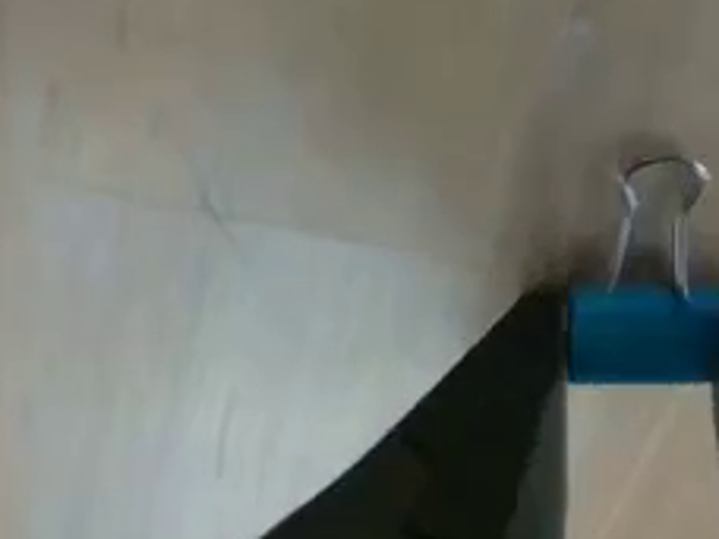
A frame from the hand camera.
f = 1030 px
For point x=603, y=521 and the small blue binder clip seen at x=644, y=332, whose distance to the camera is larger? I think point x=603, y=521.
